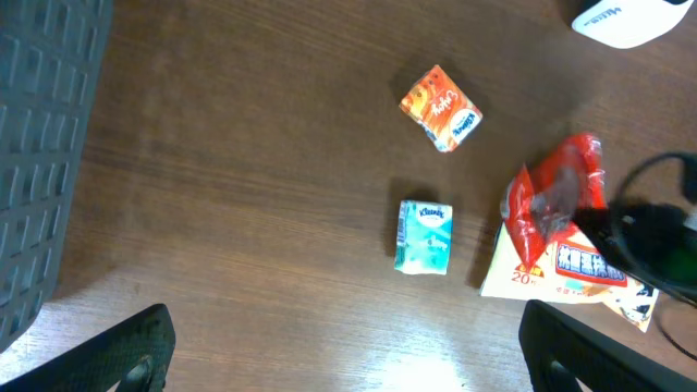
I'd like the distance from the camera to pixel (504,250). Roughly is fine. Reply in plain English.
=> Pixel (504,250) appears at a camera distance of 40 cm.
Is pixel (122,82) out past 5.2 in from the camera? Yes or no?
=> Yes.
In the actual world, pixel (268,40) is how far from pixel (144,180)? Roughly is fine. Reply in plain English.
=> From pixel (268,40) to pixel (144,180) it is 18 cm.
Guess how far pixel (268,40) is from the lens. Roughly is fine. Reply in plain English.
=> The z-distance from the camera to pixel (268,40) is 35 cm.
